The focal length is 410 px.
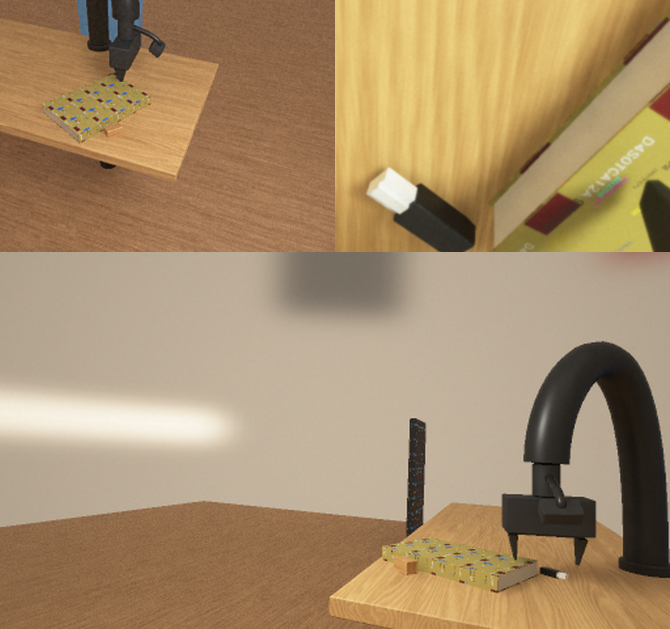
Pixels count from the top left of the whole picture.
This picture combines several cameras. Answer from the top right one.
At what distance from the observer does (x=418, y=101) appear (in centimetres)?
14.3

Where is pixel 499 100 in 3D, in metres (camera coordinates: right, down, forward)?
(-0.001, -0.009, 0.144)

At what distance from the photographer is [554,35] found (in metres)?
0.130

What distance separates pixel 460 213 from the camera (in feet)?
0.568

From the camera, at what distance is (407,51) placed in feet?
0.433

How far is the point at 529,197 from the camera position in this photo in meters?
0.149

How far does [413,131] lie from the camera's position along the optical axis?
0.150m

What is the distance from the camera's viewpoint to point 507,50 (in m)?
0.133

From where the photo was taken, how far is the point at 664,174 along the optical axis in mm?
128

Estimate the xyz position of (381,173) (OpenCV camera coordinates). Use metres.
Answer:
(-0.049, 0.019, 0.162)

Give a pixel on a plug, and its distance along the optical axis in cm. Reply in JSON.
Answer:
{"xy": [424, 213], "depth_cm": 15.7}
